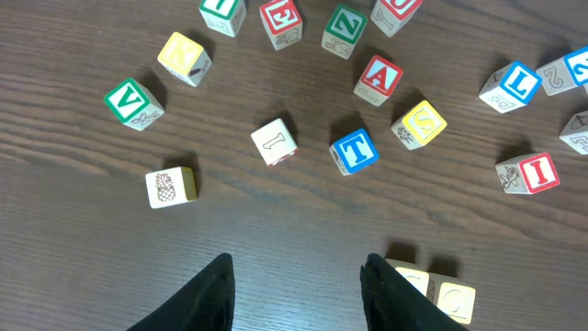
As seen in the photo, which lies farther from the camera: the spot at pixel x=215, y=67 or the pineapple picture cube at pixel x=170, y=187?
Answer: spot at pixel x=215, y=67
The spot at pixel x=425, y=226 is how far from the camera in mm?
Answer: 280
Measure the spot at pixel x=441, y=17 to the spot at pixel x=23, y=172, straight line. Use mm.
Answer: 429
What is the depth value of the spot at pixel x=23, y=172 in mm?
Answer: 275
